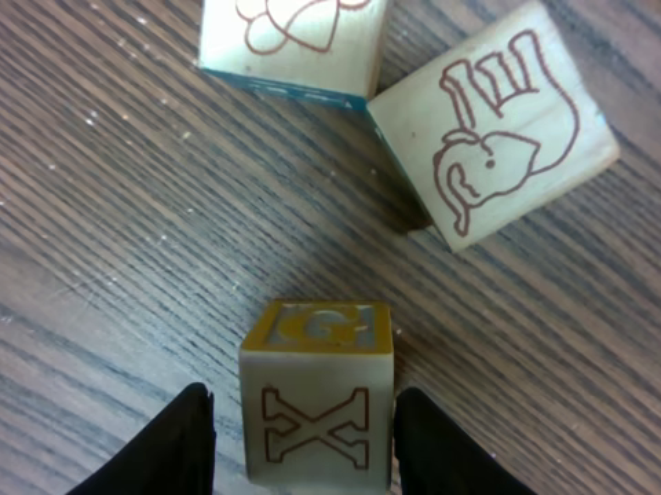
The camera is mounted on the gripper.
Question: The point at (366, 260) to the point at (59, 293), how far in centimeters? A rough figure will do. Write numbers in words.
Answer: Eight centimetres.

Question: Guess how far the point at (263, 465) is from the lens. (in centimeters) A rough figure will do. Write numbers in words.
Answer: Nine centimetres.

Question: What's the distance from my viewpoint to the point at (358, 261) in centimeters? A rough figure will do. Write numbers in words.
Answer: Eleven centimetres.

